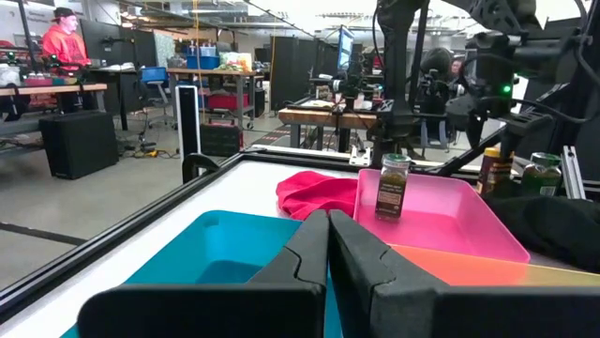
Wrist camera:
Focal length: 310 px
What is the camera-relative position of the green-lidded spice jar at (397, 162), in metres, with the axes x forward, y left, z up? (0.483, -0.151, 0.014)
